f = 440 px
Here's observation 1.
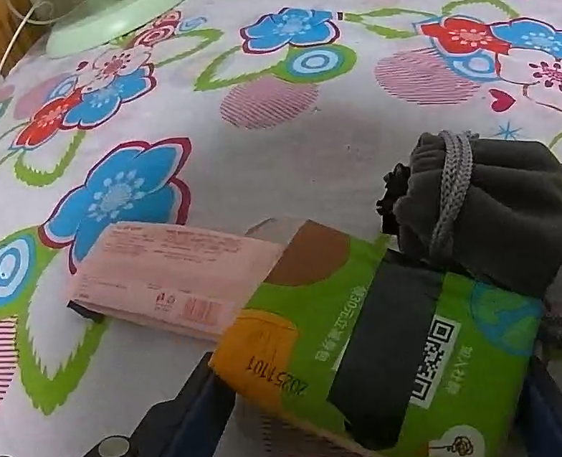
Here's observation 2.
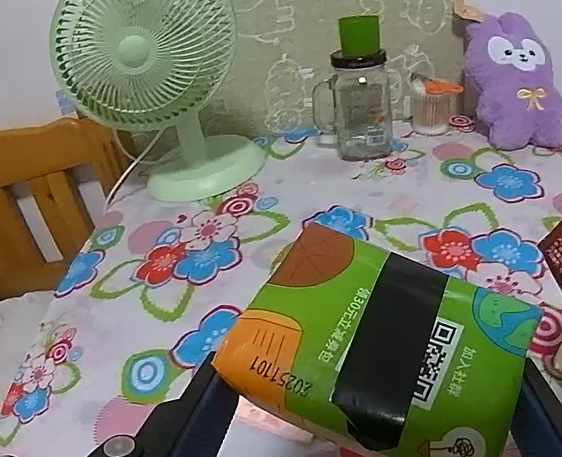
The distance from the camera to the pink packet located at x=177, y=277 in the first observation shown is 0.149 meters.
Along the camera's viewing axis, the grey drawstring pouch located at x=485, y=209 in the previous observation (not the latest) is 0.109 meters out.
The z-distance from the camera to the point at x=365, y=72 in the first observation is 0.231 meters.
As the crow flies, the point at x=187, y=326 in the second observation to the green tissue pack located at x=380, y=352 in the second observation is 0.304 meters.
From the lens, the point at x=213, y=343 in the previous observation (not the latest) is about 0.140 meters away.
